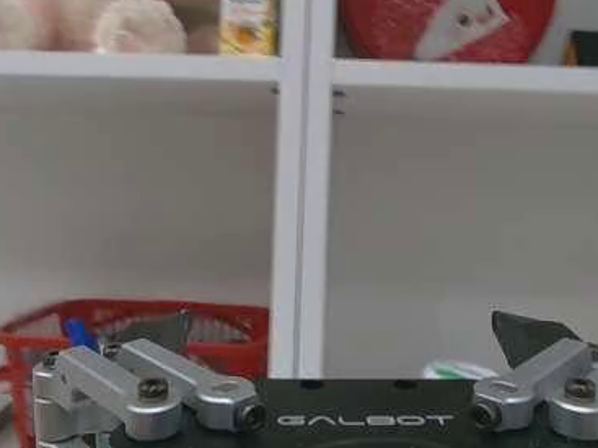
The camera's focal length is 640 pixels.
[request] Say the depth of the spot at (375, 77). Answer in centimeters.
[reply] Somewhere near 45.0 centimeters.
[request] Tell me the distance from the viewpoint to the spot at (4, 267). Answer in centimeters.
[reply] Maybe 71.1 centimeters.
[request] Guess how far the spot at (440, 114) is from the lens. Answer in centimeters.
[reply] I'd estimate 60.7 centimeters.
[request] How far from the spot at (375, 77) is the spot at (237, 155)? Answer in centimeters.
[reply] Straight line: 27.1 centimeters.
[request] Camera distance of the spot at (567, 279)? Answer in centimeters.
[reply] 68.0 centimeters or so.
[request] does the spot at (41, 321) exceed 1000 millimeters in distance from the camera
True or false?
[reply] False
